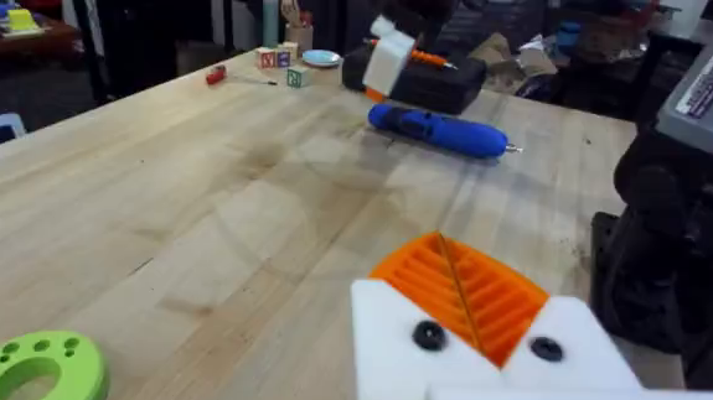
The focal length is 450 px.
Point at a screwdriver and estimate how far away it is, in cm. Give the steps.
Location: (476, 140)
Edge pixels: (369, 116), (520, 149)
Size in the image = √((520 − 369)² + (149 − 116)²) = 155 px
True size ≈ 23.6 cm
Distance from the camera = focal length × true size ÷ size in the image = 450 × 23.6 ÷ 155 = 68.5 cm
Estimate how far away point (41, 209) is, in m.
0.473
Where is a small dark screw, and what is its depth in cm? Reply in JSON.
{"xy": [427, 334], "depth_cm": 11.2}
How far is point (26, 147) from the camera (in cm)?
57.4
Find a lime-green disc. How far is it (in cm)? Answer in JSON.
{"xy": [57, 354], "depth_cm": 30.9}
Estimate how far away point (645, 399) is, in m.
0.086
